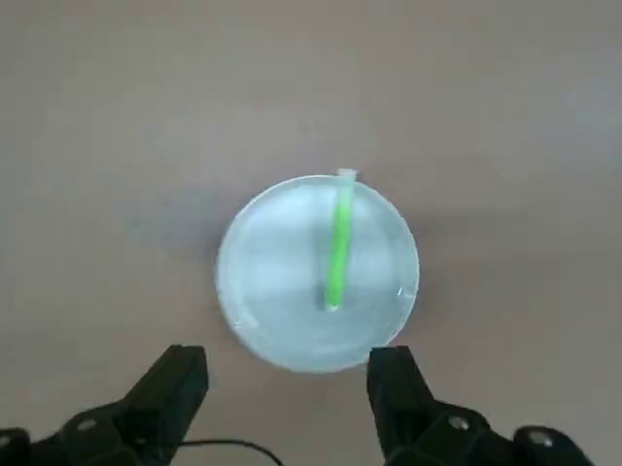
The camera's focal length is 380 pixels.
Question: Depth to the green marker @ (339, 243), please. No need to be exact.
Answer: 34 centimetres

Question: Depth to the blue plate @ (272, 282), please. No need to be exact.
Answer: 35 centimetres

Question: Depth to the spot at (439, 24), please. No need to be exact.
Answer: 34 centimetres

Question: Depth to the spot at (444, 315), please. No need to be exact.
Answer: 37 centimetres

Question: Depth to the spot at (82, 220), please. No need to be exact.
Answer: 35 centimetres

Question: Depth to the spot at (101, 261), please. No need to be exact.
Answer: 35 centimetres

